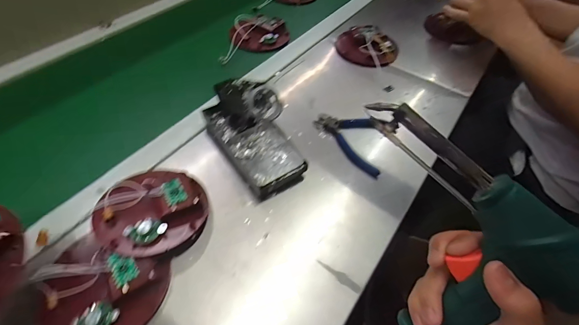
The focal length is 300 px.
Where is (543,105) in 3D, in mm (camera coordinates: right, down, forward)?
(470, -107, 564)

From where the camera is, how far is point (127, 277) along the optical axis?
11.18 inches

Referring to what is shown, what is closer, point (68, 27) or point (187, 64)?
point (187, 64)

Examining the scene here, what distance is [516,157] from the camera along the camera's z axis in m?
0.631

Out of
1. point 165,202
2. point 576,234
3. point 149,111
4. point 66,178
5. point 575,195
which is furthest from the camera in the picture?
point 575,195

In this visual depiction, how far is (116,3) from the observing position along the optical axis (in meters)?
0.983

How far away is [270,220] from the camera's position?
35.7 centimetres

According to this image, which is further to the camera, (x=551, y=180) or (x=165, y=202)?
(x=551, y=180)

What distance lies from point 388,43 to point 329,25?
14.5cm

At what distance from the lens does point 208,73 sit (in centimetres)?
55.2

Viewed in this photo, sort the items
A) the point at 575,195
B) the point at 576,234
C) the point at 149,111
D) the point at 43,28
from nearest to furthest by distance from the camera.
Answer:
the point at 576,234
the point at 149,111
the point at 575,195
the point at 43,28

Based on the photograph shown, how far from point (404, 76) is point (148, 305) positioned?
0.531 meters

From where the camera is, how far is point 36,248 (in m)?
0.315

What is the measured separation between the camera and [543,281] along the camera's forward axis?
0.198 m

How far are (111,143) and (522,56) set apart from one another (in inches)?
30.30

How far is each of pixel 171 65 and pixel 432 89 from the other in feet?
1.570

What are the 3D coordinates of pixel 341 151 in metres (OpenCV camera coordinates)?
(0.075, -0.016, 0.437)

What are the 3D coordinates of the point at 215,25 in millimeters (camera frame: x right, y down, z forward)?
(-149, -278, 594)

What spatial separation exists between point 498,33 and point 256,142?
597 millimetres

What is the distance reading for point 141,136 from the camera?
1.686 feet

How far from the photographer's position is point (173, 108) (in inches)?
21.29

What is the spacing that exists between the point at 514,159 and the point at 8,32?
1.265 metres

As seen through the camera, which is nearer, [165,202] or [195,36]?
[165,202]
